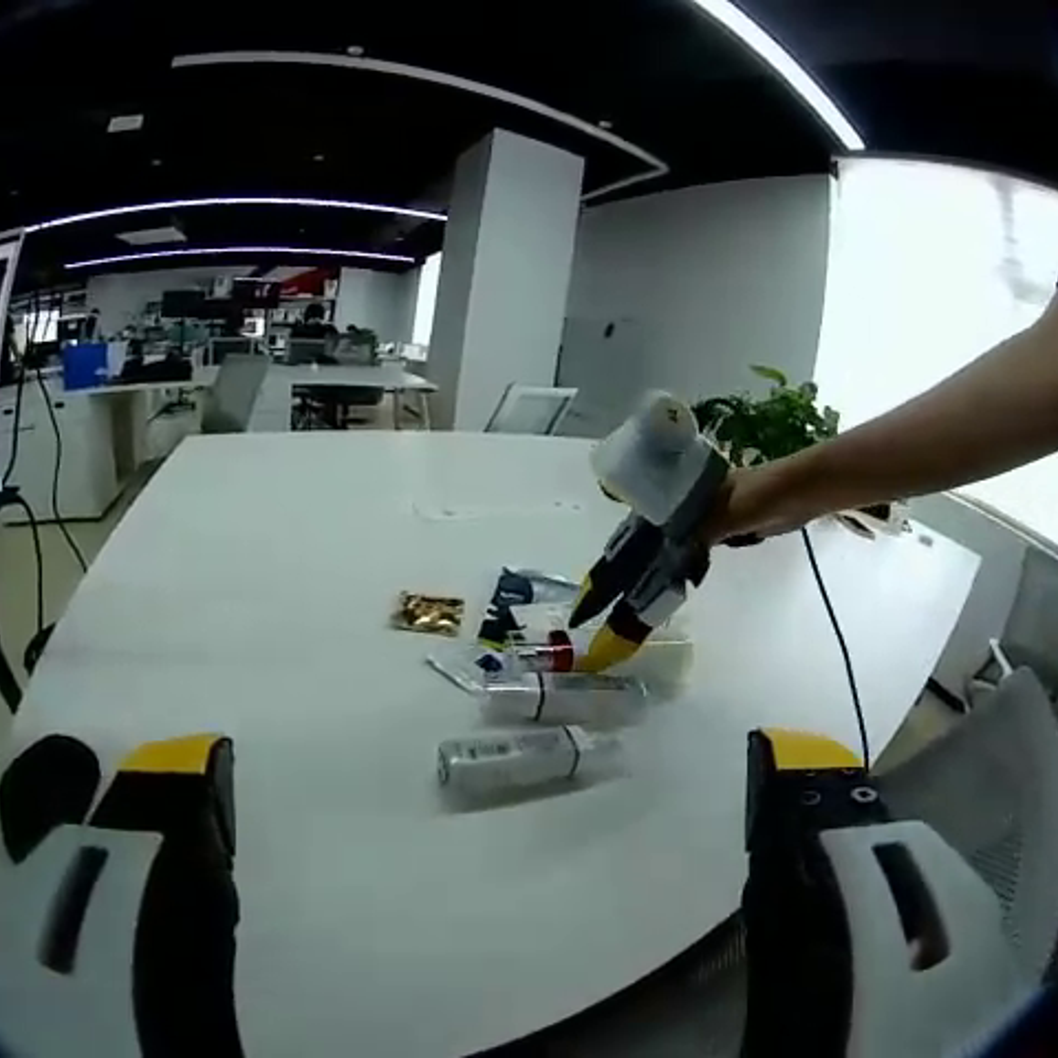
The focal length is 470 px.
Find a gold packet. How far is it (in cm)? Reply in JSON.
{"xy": [435, 616], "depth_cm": 43.5}
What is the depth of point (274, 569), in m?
0.471
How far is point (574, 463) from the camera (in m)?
1.093
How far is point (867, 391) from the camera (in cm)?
184.3
